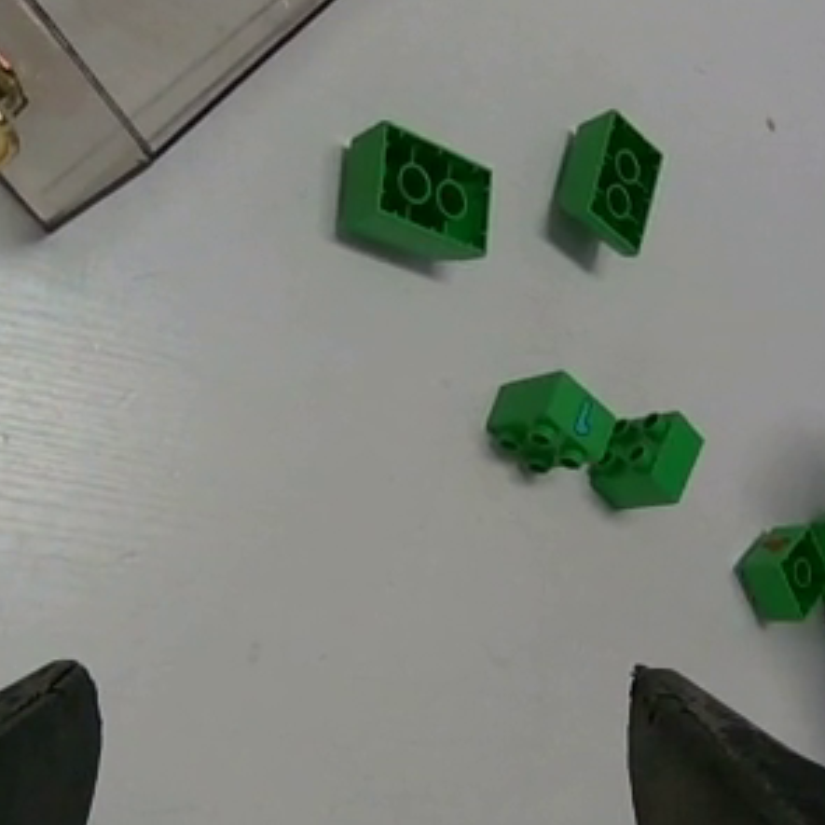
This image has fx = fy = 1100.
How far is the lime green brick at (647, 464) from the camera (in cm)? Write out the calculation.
True span ≈ 4.2 cm
Opposite edges: (623, 507), (677, 412)
Apparent span = √((677 - 623)² + (507 - 412)²) = 109 px
Depth = focal length × true span / apparent span = 1100 × 4.2 / 109 = 42.4 cm
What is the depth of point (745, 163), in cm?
51.2
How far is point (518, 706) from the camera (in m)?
0.409
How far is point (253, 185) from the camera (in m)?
0.347
